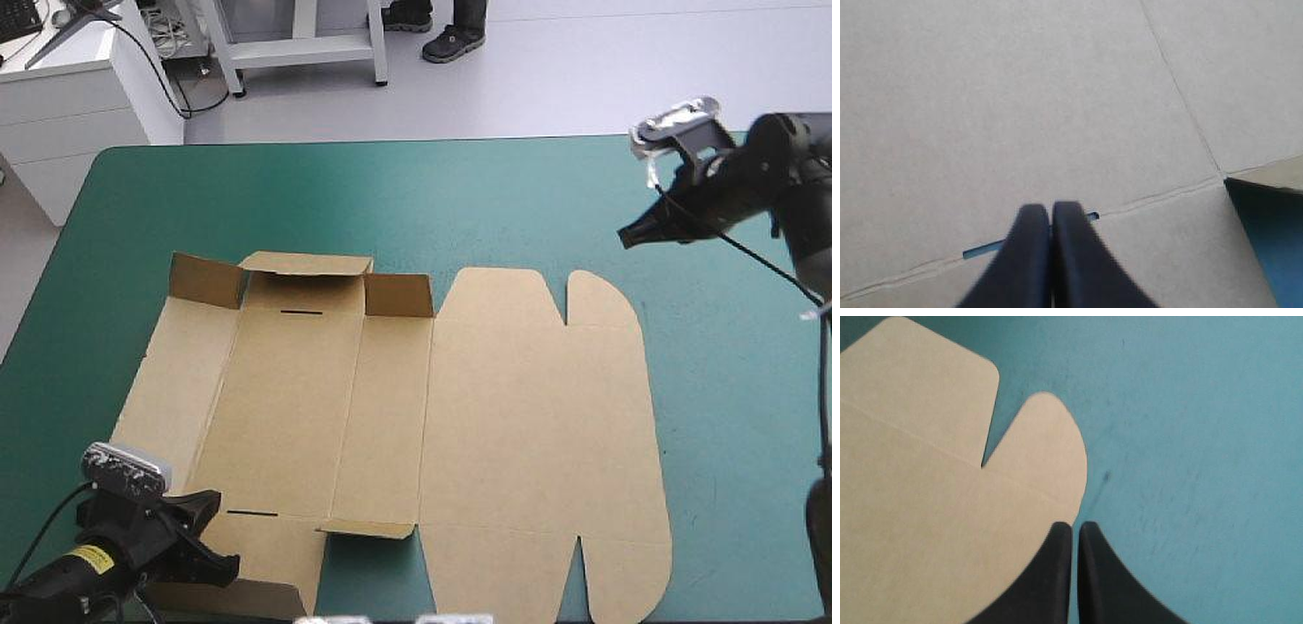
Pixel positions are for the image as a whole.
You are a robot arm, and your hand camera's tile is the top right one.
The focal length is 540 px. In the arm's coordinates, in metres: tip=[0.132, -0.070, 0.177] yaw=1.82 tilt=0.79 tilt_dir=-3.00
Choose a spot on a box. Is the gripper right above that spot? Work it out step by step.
Box: pixel (985, 63)
Spot straight below the gripper: (1024, 288)
Error right in the image ≈ -0.018 m
Error up in the image ≈ 0.100 m
Image right, in the arm's axes = (cos(yaw), sin(yaw)) = (cos(1.82), sin(1.82)) = (-0.247, 0.969)
Image up, in the arm's axes = (-sin(yaw), cos(yaw)) = (-0.969, -0.247)
Move = error right · image right + error up · image up = -0.018 · (-0.247, 0.969) + 0.100 · (-0.969, -0.247) = (-0.092, -0.042) m
Goal = tip + move = (0.132, -0.070) + (-0.092, -0.042) = (0.040, -0.112) m
Distance to move = √((-0.092)² + (-0.042)²) = 0.101 m
Lined up (within 0.02 m)? 0.101 ≥ 0.02, so no
